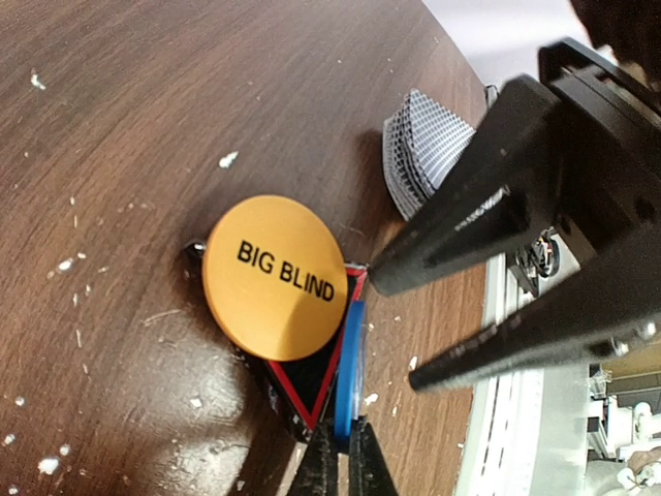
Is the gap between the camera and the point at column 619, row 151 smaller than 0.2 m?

yes

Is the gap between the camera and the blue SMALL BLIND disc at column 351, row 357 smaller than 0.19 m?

yes

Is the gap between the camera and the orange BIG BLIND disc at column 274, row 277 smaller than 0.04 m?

no

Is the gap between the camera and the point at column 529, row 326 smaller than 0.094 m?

yes

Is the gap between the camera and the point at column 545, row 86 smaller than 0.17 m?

yes

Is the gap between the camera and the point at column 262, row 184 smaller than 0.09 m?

no

